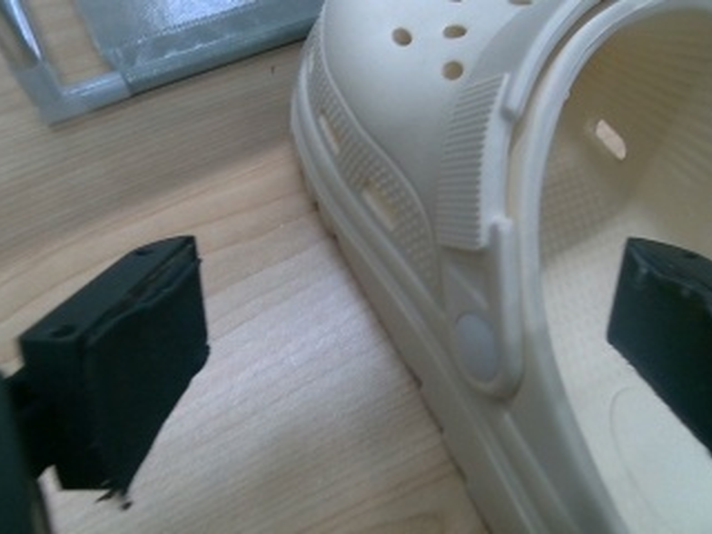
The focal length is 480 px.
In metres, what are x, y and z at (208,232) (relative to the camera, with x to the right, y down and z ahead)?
(-0.056, -0.013, 0.185)

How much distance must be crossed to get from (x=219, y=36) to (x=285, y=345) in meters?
0.150

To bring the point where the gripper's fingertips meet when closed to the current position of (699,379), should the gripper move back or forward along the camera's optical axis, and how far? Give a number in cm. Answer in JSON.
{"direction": "back", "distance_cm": 3.8}

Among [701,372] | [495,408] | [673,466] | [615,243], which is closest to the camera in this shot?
[701,372]

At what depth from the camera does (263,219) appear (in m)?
0.189

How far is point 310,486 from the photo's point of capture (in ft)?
0.485

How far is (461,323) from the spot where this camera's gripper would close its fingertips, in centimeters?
1.5

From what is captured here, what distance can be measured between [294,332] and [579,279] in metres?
0.110

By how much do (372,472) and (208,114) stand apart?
15.9 centimetres

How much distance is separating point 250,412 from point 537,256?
0.343 feet

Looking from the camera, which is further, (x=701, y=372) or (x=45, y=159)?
(x=45, y=159)

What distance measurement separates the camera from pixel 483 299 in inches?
4.09

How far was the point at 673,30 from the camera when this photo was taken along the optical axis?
130 millimetres

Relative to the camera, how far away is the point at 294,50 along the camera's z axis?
9.11 inches

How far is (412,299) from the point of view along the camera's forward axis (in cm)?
14.2

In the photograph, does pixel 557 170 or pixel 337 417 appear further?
pixel 557 170

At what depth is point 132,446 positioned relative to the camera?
74 millimetres

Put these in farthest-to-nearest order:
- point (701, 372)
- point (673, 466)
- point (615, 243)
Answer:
point (615, 243), point (673, 466), point (701, 372)

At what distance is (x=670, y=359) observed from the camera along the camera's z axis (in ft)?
0.257

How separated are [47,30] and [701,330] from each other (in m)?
0.277

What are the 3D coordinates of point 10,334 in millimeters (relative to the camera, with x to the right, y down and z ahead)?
(-115, 23, 165)

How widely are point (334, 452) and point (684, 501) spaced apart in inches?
4.29

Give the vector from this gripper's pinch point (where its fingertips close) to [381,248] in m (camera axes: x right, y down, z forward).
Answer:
(-0.007, -0.008, 0.040)

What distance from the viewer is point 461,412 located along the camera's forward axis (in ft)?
0.437

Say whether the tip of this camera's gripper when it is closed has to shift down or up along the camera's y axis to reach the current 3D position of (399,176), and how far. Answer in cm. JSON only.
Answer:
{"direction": "up", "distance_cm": 2.7}

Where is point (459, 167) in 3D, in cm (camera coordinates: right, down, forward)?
(2.3, -2.2, 10.4)
